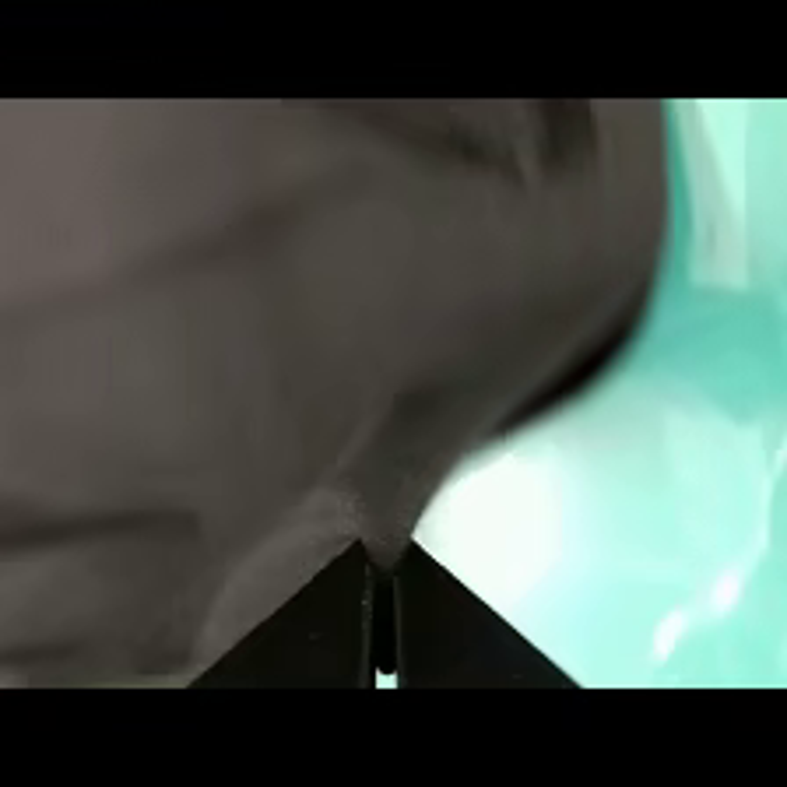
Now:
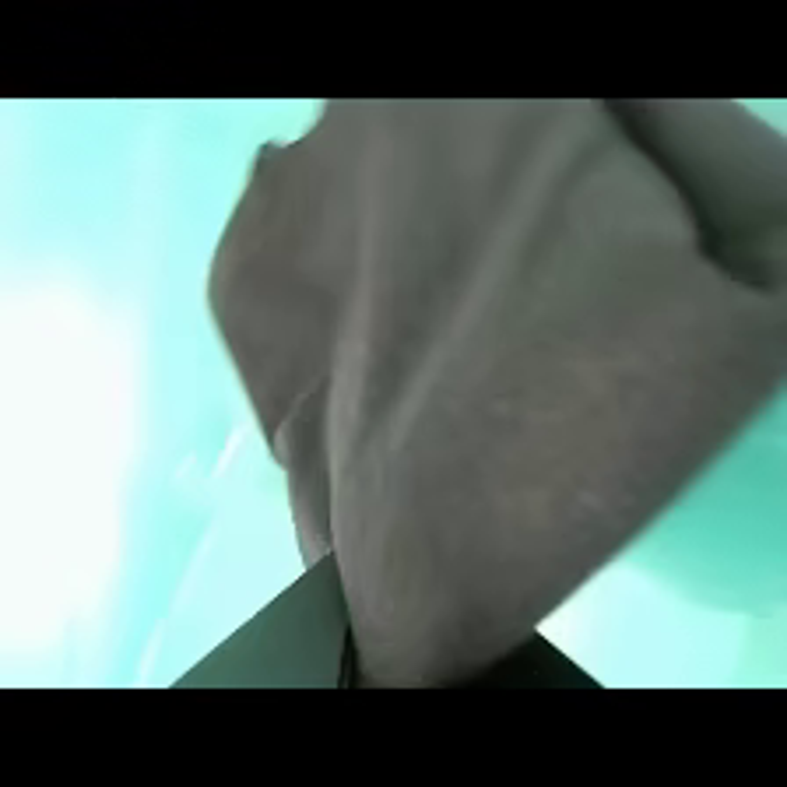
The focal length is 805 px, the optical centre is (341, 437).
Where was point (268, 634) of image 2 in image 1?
on the gripper
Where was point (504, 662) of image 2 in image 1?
on the gripper
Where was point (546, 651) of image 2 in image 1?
on the gripper
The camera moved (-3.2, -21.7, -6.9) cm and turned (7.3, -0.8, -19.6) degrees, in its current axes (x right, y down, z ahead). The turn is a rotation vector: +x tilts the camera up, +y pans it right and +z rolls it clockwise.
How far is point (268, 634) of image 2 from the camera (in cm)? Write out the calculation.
Match in image 1: it moves with the camera, so can't triangulate
Depth by eye ≈ 11.8 cm
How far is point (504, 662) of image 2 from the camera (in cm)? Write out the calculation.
Match in image 1: it moves with the camera, so can't triangulate
Depth by eye ≈ 11.1 cm
